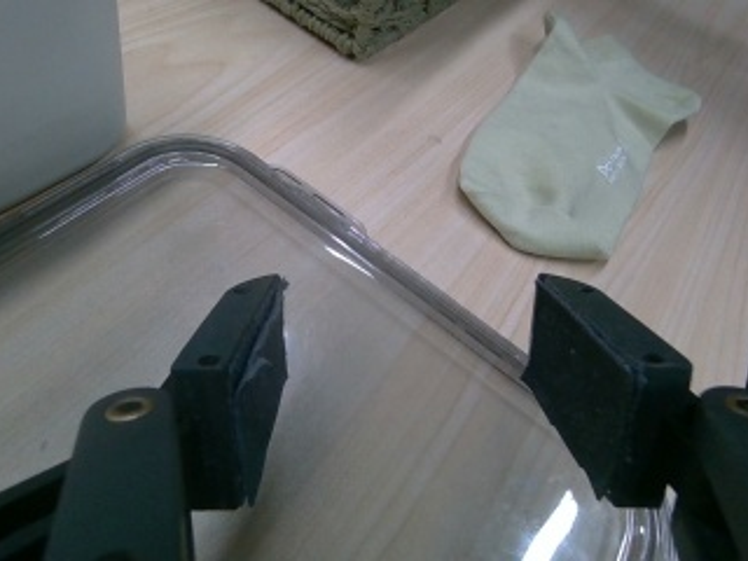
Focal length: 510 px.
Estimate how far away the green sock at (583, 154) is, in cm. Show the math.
Physical span ≈ 7.6 cm
Endpoints: (500, 105), (642, 190)
Span in pixels = √((642 − 500)² + (190 − 105)²) = 165 px
Depth = focal length × physical span ÷ span in pixels = 510 × 7.6 ÷ 165 = 23.5 cm
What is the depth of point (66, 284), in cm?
14.1
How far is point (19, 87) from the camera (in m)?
0.123
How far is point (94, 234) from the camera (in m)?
0.151
